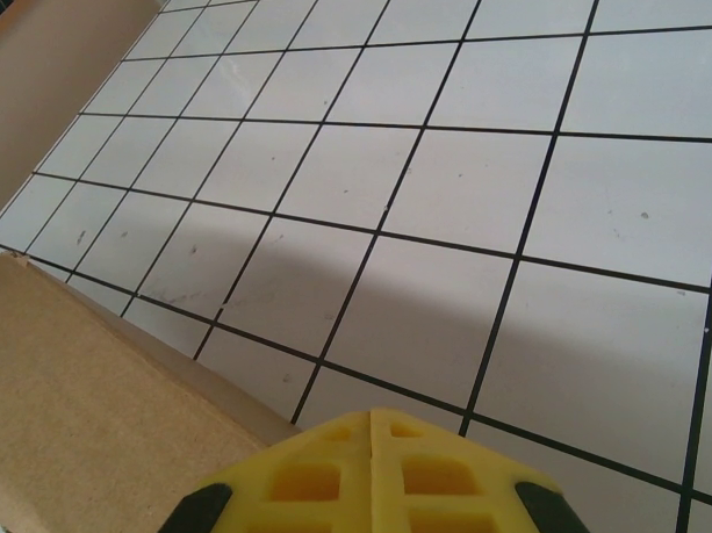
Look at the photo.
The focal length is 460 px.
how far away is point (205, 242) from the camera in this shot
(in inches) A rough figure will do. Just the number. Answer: 16
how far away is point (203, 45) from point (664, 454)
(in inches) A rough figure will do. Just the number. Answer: 24
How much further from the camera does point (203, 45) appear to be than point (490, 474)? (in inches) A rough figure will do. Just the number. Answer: 20
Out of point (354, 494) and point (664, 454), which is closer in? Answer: point (354, 494)
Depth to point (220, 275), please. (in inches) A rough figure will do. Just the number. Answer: 15
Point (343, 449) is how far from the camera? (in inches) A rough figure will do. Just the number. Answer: 3
